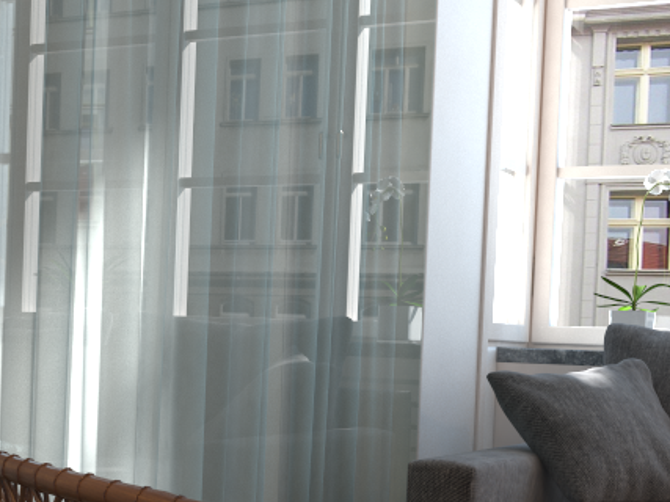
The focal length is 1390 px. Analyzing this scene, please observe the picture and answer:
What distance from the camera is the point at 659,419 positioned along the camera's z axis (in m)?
3.50

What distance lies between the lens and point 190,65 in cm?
255

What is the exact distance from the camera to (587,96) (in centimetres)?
6351

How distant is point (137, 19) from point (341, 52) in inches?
33.4

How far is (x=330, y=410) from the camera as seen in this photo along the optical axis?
312 cm

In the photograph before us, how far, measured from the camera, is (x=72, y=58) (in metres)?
2.21

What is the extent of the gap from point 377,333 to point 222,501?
825 mm

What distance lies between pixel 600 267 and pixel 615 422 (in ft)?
198

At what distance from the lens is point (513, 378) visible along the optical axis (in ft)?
11.3

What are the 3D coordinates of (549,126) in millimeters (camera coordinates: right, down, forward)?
(675, -387, 4536)

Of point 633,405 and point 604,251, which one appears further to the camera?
point 604,251

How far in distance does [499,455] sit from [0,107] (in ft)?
5.22

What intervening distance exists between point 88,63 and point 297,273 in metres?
0.85

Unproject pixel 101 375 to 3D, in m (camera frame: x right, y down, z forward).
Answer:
(-0.39, 0.21, 2.28)

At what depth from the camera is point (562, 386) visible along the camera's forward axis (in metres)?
3.42

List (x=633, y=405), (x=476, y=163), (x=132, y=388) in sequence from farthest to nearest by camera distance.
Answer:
(x=476, y=163) > (x=633, y=405) > (x=132, y=388)

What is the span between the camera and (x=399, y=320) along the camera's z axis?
137 inches

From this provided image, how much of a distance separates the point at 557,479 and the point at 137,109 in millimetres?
1471

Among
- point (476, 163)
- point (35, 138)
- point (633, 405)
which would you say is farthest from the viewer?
point (476, 163)

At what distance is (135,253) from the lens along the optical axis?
2378 millimetres

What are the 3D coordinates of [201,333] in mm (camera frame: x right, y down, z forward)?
(-249, 153, 2585)

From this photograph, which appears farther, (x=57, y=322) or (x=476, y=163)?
(x=476, y=163)

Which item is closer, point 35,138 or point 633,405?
point 35,138
